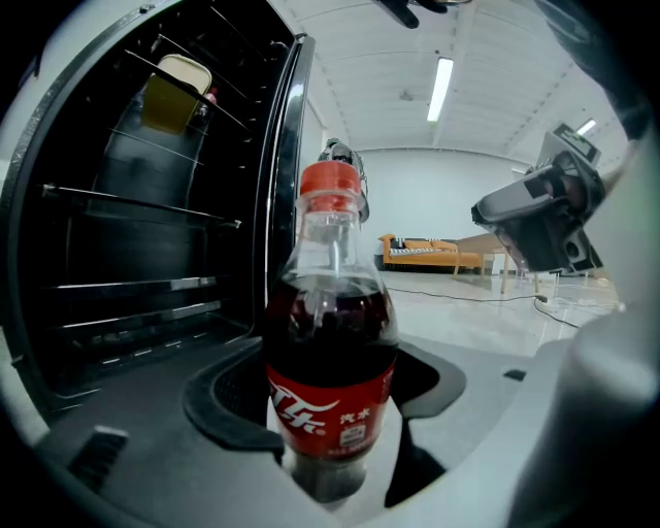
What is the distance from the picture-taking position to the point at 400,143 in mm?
2813

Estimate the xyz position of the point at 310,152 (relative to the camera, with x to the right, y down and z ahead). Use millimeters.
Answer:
(-272, -1625, 2027)

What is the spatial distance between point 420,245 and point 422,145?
90.12 inches

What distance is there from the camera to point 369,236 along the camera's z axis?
3.185 metres

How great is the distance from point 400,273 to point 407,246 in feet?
2.928

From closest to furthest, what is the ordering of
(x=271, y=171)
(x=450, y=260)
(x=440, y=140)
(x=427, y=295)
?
(x=271, y=171)
(x=427, y=295)
(x=450, y=260)
(x=440, y=140)

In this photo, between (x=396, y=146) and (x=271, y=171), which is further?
(x=396, y=146)

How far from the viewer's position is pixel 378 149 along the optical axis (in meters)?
3.006

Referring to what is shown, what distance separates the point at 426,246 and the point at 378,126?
8.598ft

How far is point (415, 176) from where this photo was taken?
285.0 cm

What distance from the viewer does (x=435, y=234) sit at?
2.770m

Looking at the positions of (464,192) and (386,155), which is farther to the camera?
(386,155)

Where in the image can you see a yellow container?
(171, 90)

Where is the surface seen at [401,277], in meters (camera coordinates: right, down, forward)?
(0.851, 0.196, 1.725)

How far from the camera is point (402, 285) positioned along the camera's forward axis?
1.227 m

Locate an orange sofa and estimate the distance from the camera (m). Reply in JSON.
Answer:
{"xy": [419, 251], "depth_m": 2.318}

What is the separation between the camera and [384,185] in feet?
10.066

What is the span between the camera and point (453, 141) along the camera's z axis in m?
2.387

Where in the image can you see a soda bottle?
(332, 356)

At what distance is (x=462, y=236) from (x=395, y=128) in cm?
262.4
